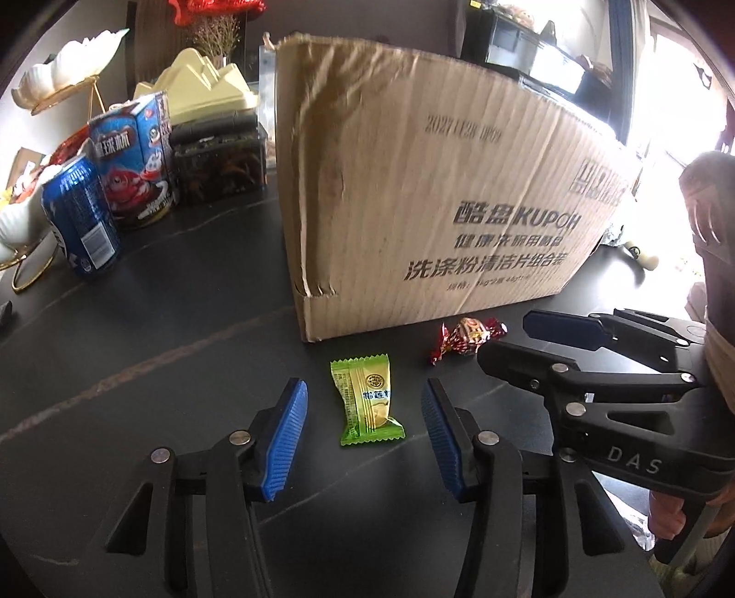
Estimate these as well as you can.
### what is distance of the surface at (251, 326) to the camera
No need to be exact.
about 17 centimeters

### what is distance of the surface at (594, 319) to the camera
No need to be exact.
about 12 centimeters

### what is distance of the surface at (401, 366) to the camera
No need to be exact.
about 16 centimeters

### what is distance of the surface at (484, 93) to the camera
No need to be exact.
about 7 centimeters

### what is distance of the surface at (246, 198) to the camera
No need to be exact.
about 27 centimeters

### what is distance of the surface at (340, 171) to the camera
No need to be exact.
about 8 centimeters

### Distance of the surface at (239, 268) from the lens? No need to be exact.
about 20 centimeters

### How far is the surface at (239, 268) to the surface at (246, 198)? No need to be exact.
about 12 centimeters

